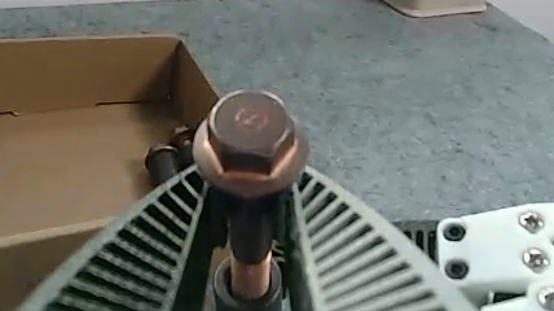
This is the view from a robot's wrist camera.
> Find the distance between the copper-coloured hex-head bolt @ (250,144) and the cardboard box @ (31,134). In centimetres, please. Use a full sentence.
Measured point to point, the copper-coloured hex-head bolt @ (250,144) and the cardboard box @ (31,134) are 29.4 cm apart.
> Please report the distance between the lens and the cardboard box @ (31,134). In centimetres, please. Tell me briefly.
The depth of the cardboard box @ (31,134) is 35.8 cm.
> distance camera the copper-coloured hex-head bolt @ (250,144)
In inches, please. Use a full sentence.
The copper-coloured hex-head bolt @ (250,144) is at a depth of 4.0 in.
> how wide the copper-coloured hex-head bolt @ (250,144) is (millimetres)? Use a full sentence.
A grasp on the copper-coloured hex-head bolt @ (250,144) requires a jaw opening of about 19 mm.
